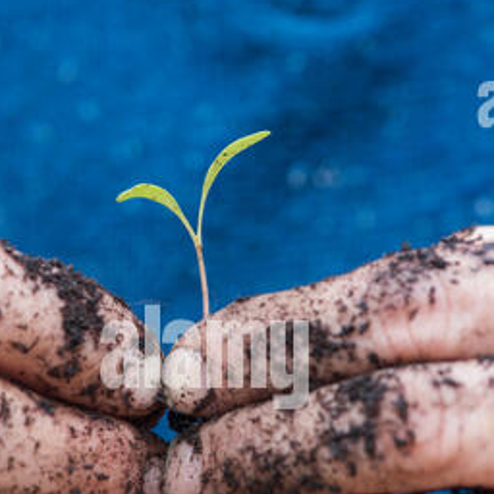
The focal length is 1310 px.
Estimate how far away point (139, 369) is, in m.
0.205
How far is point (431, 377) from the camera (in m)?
0.178
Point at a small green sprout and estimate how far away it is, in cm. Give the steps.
Location: (207, 186)
Endpoints: (203, 315), (240, 137)
Size in the image = sqrt((240 - 203)^2 + (315 - 137)^2) = 182 px
Real size: about 2.9 cm
Depth = focal length * real size / size in the image = 1310 * 2.9 / 182 = 20.9 cm
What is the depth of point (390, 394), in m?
0.178
